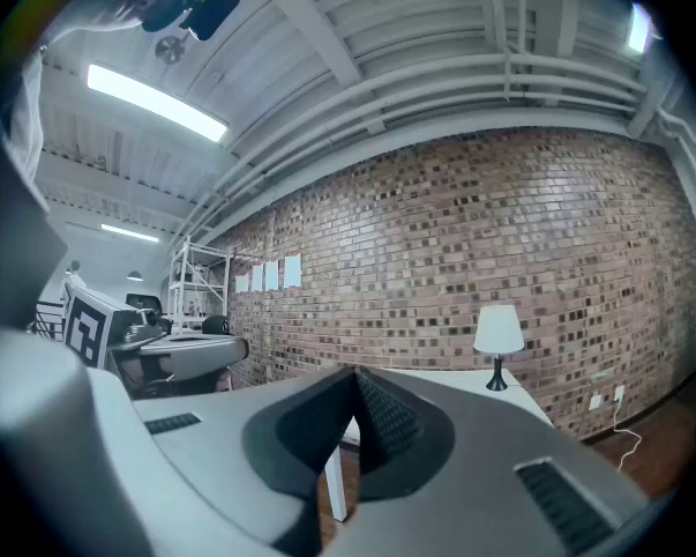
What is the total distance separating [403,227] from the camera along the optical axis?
3.484 feet

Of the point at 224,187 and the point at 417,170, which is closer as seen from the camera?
the point at 417,170

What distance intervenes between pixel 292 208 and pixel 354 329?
51.13 inches

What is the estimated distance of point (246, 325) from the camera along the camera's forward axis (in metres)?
1.80

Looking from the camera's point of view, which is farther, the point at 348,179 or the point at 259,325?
the point at 259,325

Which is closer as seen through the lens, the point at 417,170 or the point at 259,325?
the point at 417,170

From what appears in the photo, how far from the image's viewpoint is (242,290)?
75.39 inches

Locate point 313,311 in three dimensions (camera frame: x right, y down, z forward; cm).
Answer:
(-27.1, 25.7, 133.5)

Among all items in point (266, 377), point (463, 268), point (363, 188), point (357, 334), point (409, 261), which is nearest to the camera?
point (463, 268)

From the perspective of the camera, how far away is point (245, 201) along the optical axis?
221.7 centimetres

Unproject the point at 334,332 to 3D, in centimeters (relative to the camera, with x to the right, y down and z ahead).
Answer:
(-10.1, 38.6, 121.9)

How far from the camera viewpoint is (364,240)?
1.19 meters

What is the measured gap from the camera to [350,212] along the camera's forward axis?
4.196ft

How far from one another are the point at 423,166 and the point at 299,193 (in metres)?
1.17

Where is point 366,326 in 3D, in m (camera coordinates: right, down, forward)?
(0.119, 0.313, 1.106)

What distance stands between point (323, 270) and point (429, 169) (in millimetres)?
1070

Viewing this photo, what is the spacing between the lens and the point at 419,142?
105.3cm

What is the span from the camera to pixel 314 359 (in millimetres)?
1274

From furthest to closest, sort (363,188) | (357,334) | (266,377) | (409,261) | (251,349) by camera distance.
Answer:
(251,349), (266,377), (363,188), (357,334), (409,261)

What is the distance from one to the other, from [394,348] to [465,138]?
1540 mm

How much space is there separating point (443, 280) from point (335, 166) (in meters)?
1.32

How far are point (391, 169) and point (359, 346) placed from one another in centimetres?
129.1

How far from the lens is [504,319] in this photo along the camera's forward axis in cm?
51.1
